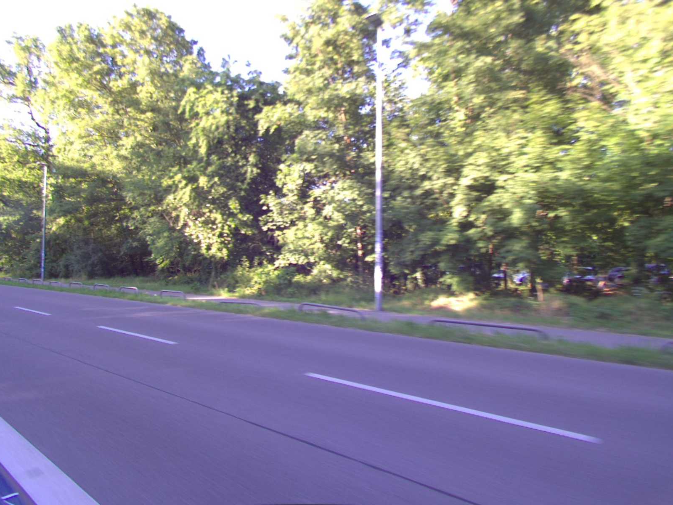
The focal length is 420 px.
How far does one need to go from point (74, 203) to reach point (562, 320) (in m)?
29.8

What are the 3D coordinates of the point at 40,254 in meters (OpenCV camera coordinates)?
(-23.56, 0.20, 31.92)

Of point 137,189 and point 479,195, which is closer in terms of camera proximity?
point 479,195

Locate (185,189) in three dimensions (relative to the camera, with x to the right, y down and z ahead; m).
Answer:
(-6.80, -2.75, 18.49)

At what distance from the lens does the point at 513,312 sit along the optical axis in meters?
11.6

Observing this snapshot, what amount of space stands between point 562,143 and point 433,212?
5.41 m

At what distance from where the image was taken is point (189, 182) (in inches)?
747

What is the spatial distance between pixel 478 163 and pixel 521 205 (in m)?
1.59

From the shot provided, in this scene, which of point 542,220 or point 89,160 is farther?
point 89,160

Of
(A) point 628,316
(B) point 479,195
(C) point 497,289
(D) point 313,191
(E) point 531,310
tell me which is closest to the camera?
(A) point 628,316

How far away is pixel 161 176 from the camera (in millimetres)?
21185

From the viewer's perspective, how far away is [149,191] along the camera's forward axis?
20.5 metres

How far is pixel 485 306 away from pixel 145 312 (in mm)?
9578

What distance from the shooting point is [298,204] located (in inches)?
744

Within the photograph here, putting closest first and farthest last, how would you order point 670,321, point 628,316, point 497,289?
point 670,321 < point 628,316 < point 497,289

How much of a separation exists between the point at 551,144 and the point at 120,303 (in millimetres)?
13570

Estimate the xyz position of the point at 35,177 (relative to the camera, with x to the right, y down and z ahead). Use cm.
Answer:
(-2838, -685, 3775)

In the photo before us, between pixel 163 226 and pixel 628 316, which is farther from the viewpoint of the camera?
pixel 163 226

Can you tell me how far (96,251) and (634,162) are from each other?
31.4 metres

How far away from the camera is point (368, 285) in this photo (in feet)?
52.3

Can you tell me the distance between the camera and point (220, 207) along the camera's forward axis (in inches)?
781

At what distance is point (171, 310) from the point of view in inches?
459

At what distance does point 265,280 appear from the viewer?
1774 cm
